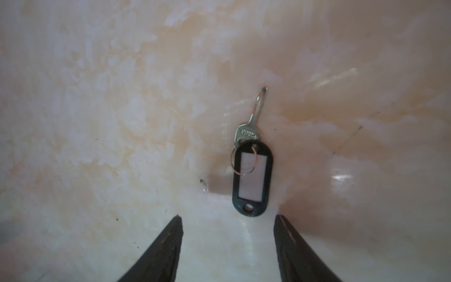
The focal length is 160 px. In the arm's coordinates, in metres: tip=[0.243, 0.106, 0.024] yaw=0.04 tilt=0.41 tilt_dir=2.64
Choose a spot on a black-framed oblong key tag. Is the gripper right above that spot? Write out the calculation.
Black-framed oblong key tag: at (251, 184)
Going straight down, the gripper lands at: (233, 208)
Error right in the image ≈ 0.012 m
Error up in the image ≈ 0.021 m
Image right, in the arm's axes = (cos(yaw), sin(yaw)) = (cos(0.04), sin(0.04)) = (0.999, 0.040)
Image up, in the arm's axes = (-sin(yaw), cos(yaw)) = (-0.040, 0.999)
Move = error right × image right + error up × image up = 0.012 × (0.999, 0.040) + 0.021 × (-0.040, 0.999) = (0.011, 0.021) m
Target = tip + move = (0.243, 0.106) + (0.011, 0.021) = (0.254, 0.127) m
Length of the move = √(0.011² + 0.021²) = 0.024 m
Lined up (within 0.02 m)? 0.024 ≥ 0.02, so no
